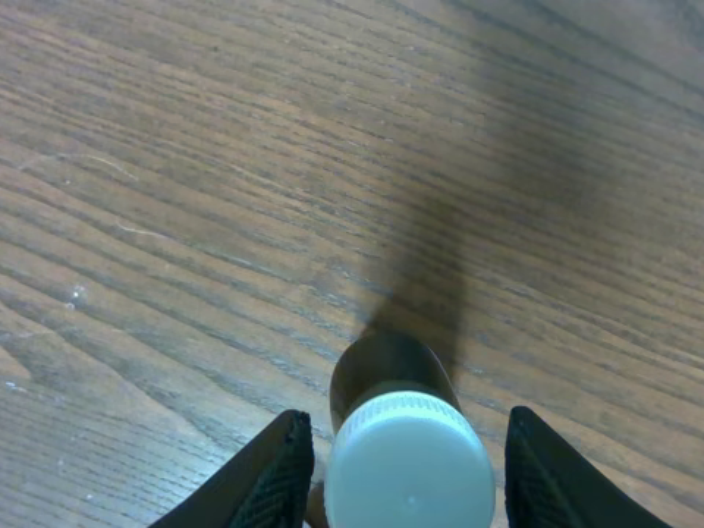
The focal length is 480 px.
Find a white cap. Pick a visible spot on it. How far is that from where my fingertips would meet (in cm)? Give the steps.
Where the fingertips would meet: at (392, 433), depth: about 9.5 cm
White cap: at (411, 474), depth: about 7.8 cm
Ahead = object depth - fingertip depth = 7.8 - 9.5 = -1.7 cm
Right of the fingertips: about 0.3 cm
Down from the fingertips: about 0.1 cm
Total distance = sqrt(ahead^2 + right^2 + down^2) = sqrt((-1.7)^2 + 0.3^2 + 0.1^2) = 1.7 cm
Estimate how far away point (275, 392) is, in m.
0.19
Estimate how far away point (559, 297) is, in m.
0.20
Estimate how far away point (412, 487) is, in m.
0.08
